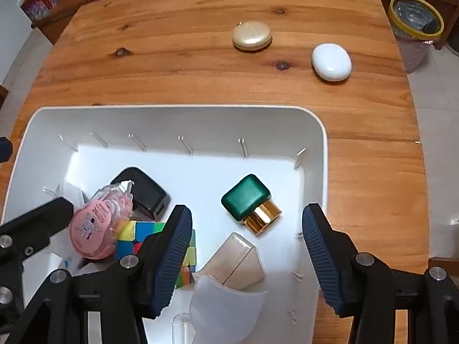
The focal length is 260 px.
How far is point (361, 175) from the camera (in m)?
0.238
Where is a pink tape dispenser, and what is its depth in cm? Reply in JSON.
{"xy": [96, 227], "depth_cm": 17.4}
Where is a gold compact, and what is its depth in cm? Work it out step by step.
Position in the image: (252, 36)
Edge pixels: (231, 36), (272, 36)
Size in pixels = 272 - 231 = 41 px
Actual size ~ 5.2 cm
Distance from the camera = focal length * actual size / size in pixels = 260 * 5.2 / 41 = 33.0 cm
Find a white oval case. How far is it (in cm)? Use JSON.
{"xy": [330, 61], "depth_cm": 27.1}
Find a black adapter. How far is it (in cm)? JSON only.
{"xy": [144, 193], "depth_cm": 22.9}
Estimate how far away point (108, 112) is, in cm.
20.3
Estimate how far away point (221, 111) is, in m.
0.190
